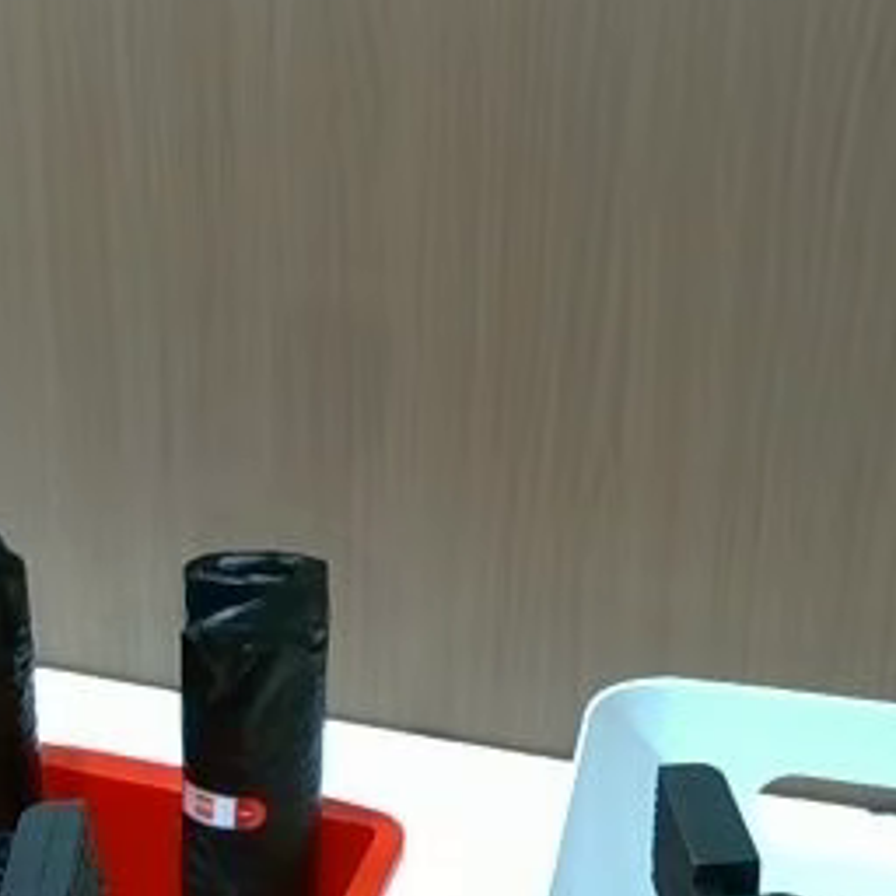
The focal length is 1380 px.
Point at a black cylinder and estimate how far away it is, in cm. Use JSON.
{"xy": [253, 645], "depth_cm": 41.2}
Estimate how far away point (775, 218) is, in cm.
52.3
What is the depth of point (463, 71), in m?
0.54
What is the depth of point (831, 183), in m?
0.51
